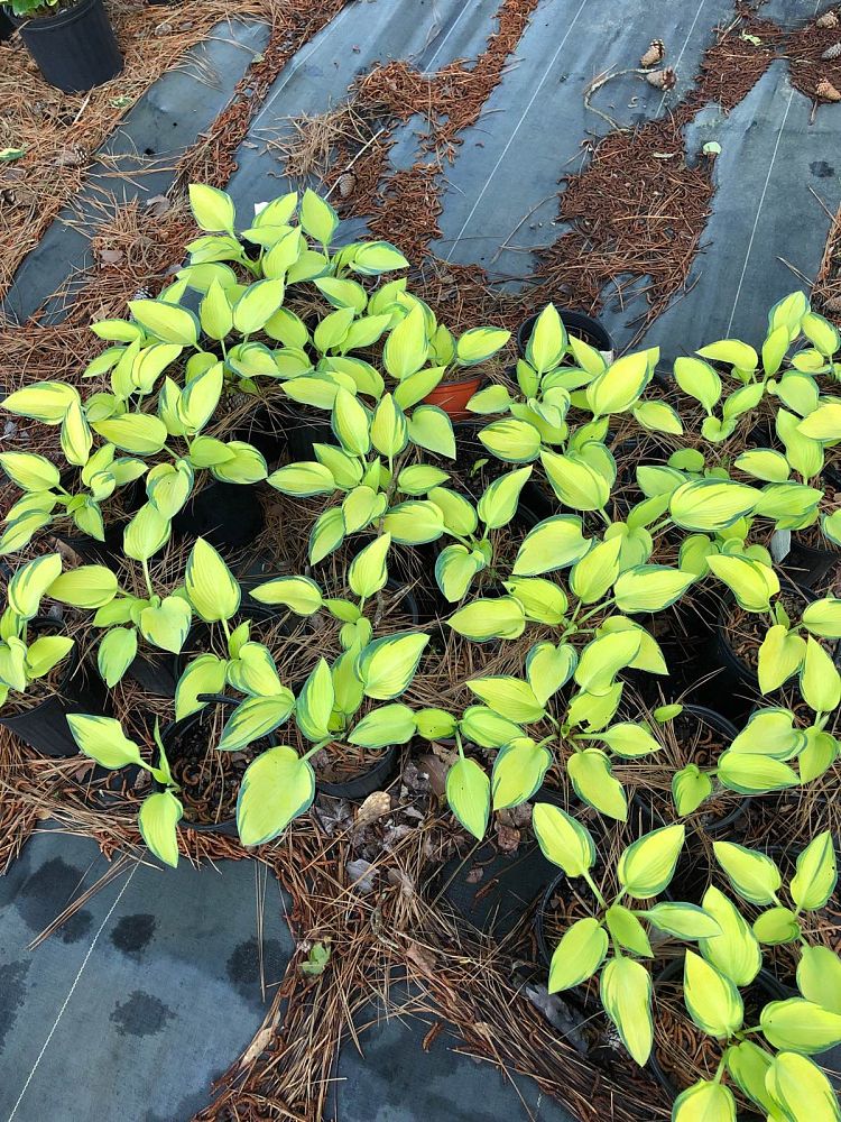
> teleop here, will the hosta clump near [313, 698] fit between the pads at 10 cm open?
no
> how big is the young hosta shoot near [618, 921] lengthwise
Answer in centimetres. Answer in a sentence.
The span of the young hosta shoot near [618, 921] along its longest direction is 25.2 cm.
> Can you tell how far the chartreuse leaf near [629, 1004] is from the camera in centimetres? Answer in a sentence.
The chartreuse leaf near [629, 1004] has a depth from the camera of 70.1 cm.
